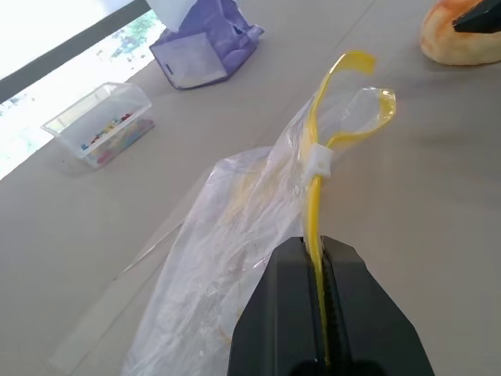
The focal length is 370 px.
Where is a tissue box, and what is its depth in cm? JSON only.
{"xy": [204, 45], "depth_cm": 41.2}
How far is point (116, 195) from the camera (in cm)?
34.1
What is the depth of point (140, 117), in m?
0.42
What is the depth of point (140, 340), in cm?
20.2
